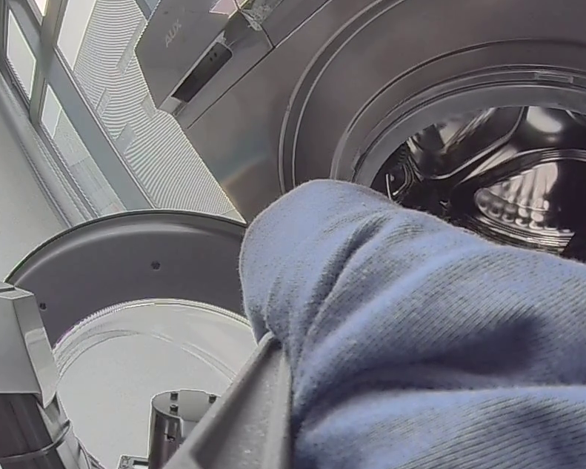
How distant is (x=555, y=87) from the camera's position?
178mm

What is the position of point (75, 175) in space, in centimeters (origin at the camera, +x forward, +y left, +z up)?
(334.4, 204.6, 47.0)

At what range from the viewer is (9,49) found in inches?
113.82

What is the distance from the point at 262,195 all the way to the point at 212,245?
0.08m

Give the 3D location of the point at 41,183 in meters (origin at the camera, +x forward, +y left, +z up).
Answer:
(3.267, 2.368, 0.367)

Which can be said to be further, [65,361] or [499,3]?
[65,361]

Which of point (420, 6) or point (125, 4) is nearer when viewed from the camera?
point (420, 6)

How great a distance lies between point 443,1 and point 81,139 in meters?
2.85

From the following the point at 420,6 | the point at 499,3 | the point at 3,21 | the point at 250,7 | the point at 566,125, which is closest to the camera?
the point at 499,3

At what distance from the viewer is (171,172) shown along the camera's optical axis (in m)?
2.18

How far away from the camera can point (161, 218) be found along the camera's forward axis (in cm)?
37.4

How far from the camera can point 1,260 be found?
289.7cm

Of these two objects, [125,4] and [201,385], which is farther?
[125,4]

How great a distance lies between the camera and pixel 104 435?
372 millimetres

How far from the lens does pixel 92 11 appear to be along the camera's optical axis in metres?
1.72

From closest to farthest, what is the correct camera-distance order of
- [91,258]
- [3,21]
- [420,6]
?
[420,6] < [91,258] < [3,21]

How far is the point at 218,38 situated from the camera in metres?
0.29

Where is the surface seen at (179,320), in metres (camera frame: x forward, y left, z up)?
(0.376, 0.109, -0.086)

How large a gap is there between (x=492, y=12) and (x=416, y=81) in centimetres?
7.1

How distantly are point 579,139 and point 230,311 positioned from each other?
476mm

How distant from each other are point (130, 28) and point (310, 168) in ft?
5.79

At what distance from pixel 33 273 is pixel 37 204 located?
3.56 metres

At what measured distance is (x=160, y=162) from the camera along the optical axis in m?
2.20
